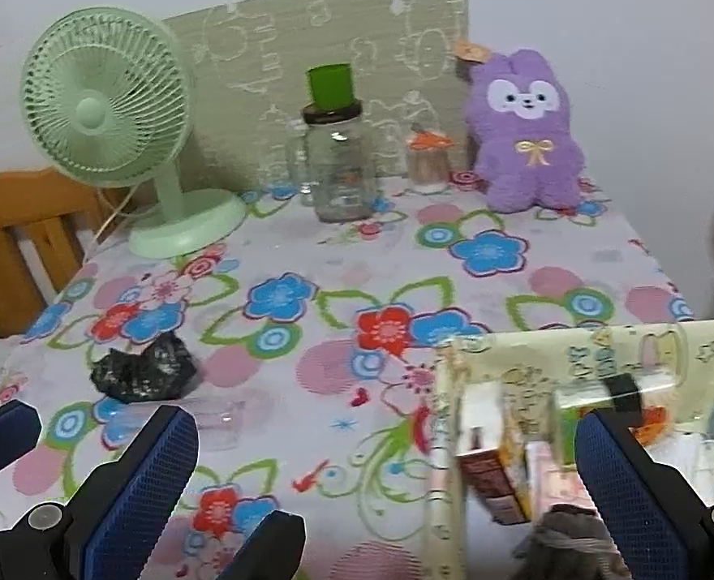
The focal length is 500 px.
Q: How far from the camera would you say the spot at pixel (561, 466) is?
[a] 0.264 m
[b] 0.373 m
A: a
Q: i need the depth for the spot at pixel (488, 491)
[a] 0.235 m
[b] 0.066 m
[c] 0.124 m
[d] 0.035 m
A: a
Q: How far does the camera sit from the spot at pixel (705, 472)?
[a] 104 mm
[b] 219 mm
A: b
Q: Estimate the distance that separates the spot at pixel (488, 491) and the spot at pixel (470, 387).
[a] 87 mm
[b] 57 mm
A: b
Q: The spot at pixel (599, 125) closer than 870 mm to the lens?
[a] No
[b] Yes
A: b
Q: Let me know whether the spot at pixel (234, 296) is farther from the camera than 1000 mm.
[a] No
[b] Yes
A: a
